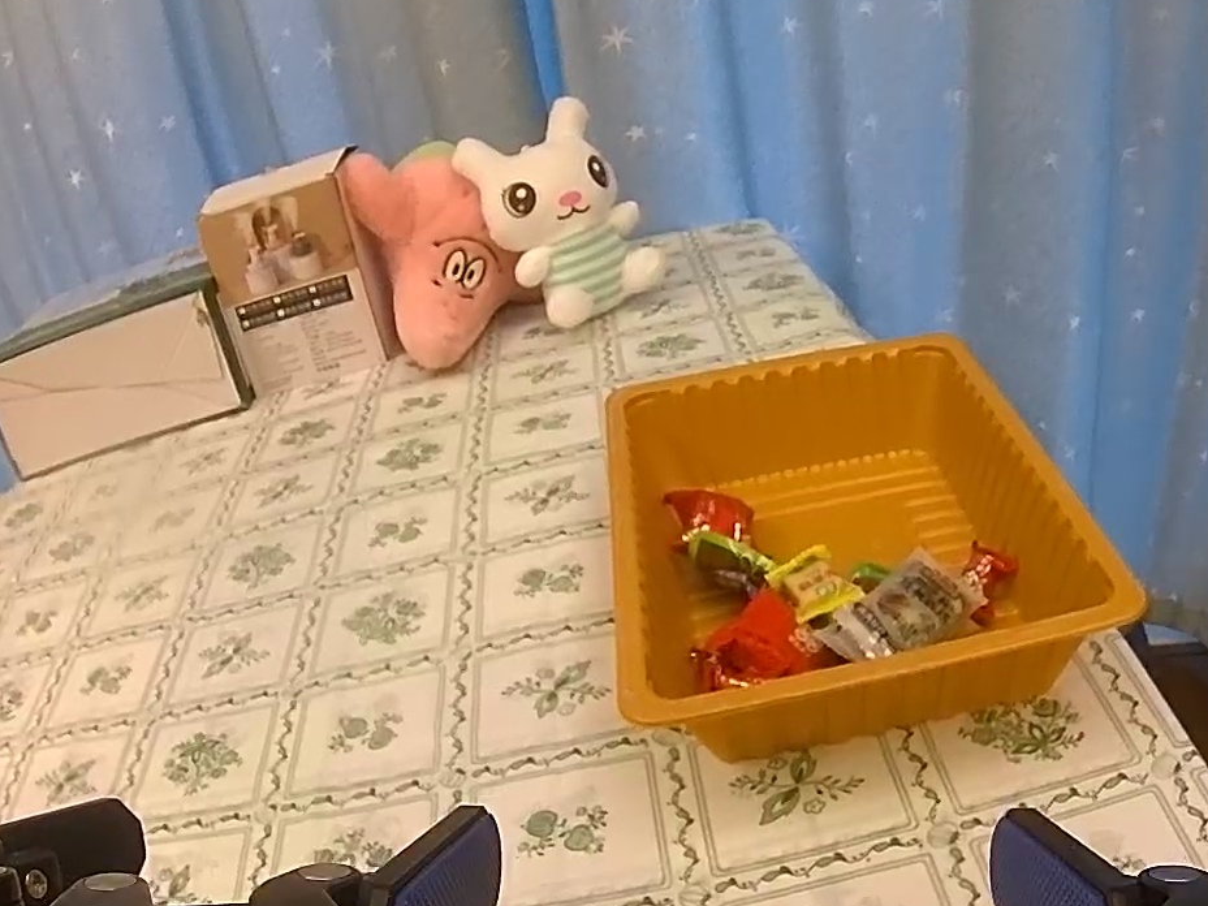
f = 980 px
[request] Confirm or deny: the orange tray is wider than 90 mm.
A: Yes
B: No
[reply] A: Yes
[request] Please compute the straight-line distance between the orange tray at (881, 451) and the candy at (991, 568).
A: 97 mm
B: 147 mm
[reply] B: 147 mm
